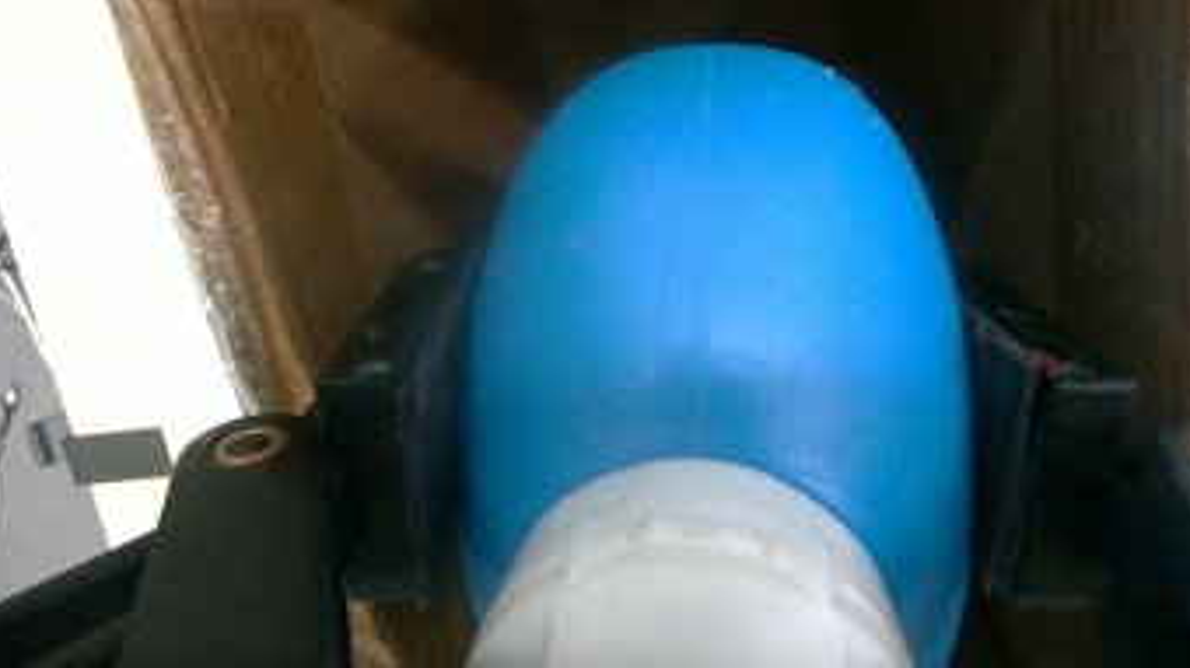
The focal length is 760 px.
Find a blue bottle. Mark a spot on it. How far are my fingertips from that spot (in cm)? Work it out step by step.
Where the fingertips would meet: pixel (677, 300), depth ≈ 11.4 cm
Blue bottle: pixel (719, 306), depth ≈ 7.3 cm
Forward = object depth − fingertip depth = 7.3 − 11.4 = -4.1 cm
Right of the fingertips ≈ 0.1 cm
Down from the fingertips ≈ -0.2 cm
Straight-line distance = √(forward² + right² + down²) = √((-4.1)² + 0.1² + (-0.2)²) = 4.1 cm
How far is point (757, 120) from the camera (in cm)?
8.3
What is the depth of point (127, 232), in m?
0.284
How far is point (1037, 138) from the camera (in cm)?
9.9
